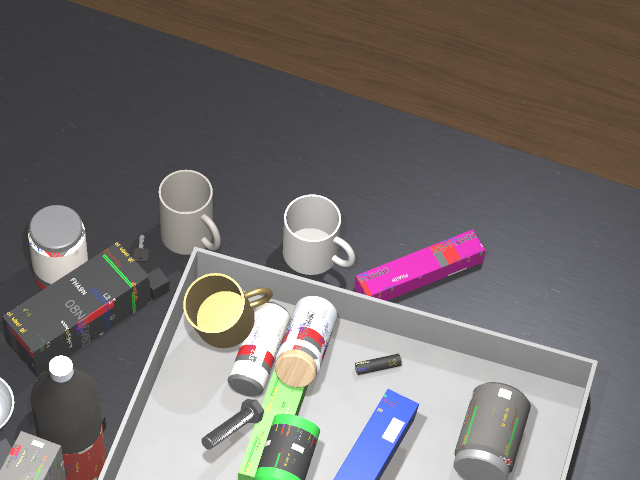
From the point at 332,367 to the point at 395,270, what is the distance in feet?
0.578

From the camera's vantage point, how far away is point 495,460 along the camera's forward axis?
2.827m

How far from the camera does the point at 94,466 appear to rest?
2784 mm

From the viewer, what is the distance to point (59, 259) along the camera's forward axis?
2952 mm

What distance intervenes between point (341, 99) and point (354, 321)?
0.409 m

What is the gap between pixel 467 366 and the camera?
2.995 m

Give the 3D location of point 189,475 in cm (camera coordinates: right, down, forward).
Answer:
(-18.1, 32.7, 288.2)

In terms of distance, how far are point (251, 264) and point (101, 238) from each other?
25.2cm

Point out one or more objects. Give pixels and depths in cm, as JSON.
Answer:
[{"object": "jar", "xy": [305, 341], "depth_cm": 288.4}, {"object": "cube", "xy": [158, 283], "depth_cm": 302.2}]

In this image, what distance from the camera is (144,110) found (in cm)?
322.8

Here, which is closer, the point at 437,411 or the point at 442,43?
the point at 437,411

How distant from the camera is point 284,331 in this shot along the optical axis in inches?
117.28

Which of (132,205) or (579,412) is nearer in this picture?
(579,412)

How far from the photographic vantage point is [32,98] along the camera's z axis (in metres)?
3.232

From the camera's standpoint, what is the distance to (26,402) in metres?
2.939

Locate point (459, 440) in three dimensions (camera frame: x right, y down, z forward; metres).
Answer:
(0.192, 0.276, 2.864)

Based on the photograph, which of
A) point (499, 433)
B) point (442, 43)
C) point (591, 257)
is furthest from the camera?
point (442, 43)

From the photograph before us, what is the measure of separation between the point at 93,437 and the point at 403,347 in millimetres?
516
